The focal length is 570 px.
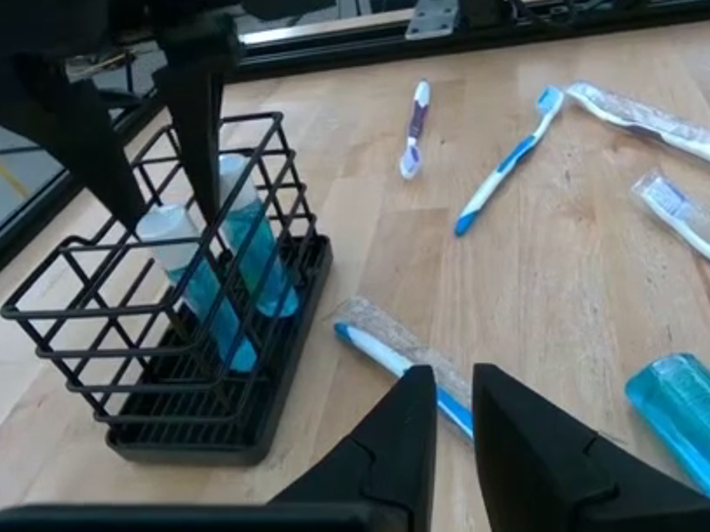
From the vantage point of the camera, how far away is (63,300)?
405 mm

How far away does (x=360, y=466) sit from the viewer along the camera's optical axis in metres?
0.07

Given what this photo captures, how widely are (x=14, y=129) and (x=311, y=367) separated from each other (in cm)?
16.7

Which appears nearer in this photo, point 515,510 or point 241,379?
point 515,510

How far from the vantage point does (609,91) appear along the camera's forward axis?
1.492 feet

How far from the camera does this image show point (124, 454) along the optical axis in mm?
271

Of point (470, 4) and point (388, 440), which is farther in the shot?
point (470, 4)

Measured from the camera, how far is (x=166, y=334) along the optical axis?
330mm

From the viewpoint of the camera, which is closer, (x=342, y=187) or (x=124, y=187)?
(x=124, y=187)

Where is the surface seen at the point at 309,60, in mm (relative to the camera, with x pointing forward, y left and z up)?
(645, 49, 230)

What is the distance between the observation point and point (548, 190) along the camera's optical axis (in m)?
0.37

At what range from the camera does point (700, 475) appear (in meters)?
0.19

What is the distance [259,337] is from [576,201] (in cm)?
21.7

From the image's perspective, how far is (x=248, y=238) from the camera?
26.6cm

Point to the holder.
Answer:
(182, 314)

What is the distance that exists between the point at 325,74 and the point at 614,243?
419 mm

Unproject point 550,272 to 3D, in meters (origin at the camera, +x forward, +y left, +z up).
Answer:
(0.310, -0.110, -0.004)

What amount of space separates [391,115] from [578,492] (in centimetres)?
48.4
